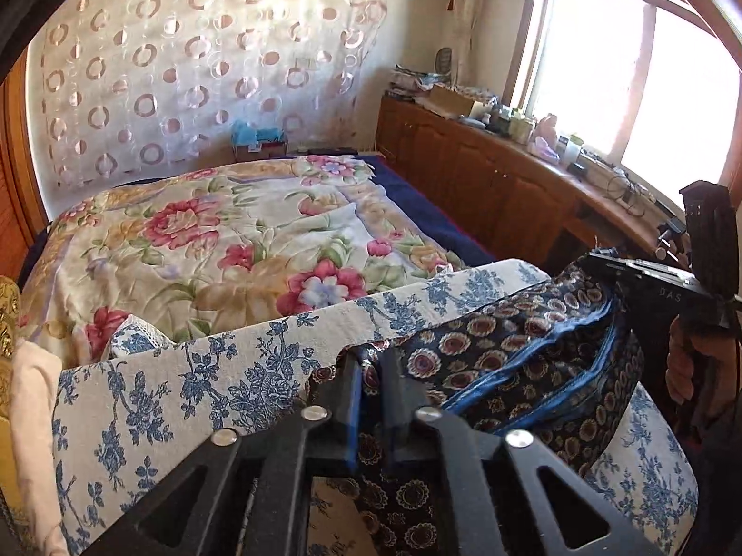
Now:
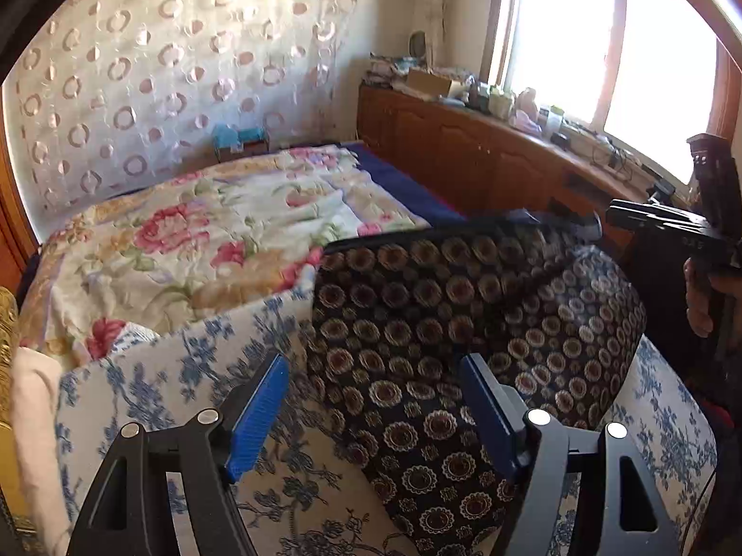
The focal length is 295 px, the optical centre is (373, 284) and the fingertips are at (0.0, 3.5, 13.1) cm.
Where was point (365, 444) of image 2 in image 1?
[358, 479]
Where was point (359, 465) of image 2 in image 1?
[350, 496]
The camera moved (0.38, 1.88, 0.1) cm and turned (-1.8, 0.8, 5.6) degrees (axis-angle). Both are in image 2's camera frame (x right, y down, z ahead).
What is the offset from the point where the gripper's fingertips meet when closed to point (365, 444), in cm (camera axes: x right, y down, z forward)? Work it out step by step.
Match in image 1: (358, 479)
Lens distortion: too large to triangulate
Estimated depth: about 13.6 cm
Right of the camera: about -0.4 cm
Down from the camera: about 8.2 cm
Offset = (right, down, depth) - fingertips = (-0.4, 8.2, 13.6) - (0.0, 3.5, 13.1) = (-0.4, 4.7, 0.5) cm
Between the fingers? no
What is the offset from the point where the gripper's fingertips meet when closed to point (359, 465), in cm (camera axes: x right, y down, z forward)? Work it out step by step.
Match in image 1: (350, 496)
Lens distortion: too large to triangulate
Estimated depth: about 13.9 cm
Right of the camera: about -0.8 cm
Down from the camera: about 9.9 cm
Offset = (right, down, depth) - fingertips = (-0.8, 9.9, 13.9) - (0.0, 3.5, 13.1) = (-0.8, 6.4, 0.8) cm
Between the fingers? no
